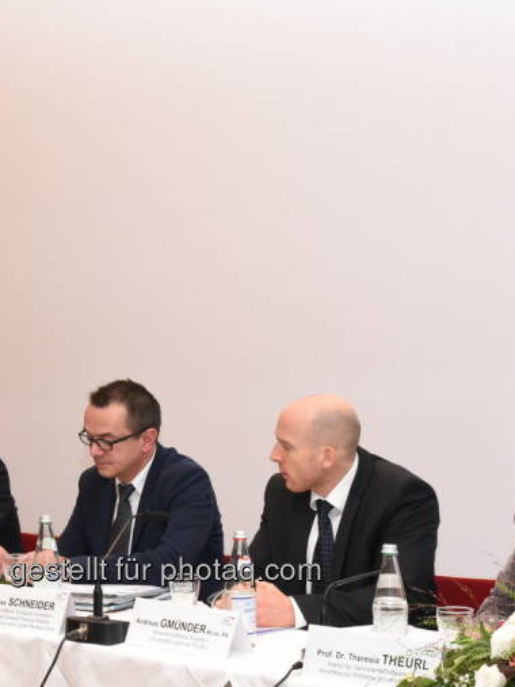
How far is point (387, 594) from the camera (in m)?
2.467
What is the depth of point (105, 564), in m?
2.631
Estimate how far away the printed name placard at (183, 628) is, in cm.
251.8
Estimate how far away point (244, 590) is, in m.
2.670
